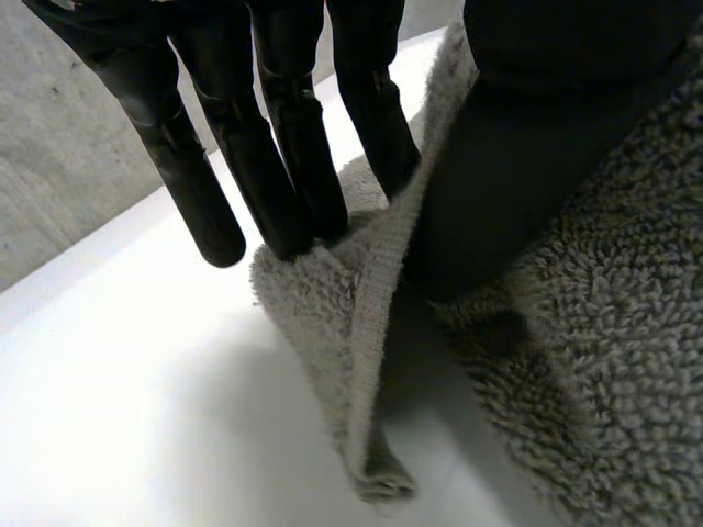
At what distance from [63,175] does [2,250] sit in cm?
10.6

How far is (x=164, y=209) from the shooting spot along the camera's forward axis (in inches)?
18.47

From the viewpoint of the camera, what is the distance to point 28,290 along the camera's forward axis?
423 millimetres

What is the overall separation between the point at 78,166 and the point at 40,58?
12.0 centimetres

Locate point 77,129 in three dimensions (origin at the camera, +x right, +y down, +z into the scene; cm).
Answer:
(-33.0, -16.6, 51.2)

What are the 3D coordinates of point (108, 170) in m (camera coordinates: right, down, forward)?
(-0.308, -0.122, 0.539)

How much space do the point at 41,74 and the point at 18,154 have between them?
0.096 meters

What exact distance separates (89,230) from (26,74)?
0.591 ft

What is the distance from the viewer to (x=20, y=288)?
1.452ft

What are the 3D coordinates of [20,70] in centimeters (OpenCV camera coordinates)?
(-36.4, -21.5, 46.8)

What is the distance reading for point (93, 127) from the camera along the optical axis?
52.4cm

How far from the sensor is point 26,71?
473mm

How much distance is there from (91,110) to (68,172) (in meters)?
0.083

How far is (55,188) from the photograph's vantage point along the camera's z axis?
1.638 feet

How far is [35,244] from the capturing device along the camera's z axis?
1.601 feet

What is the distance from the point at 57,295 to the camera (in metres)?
0.373

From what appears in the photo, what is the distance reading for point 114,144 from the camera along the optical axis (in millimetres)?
543
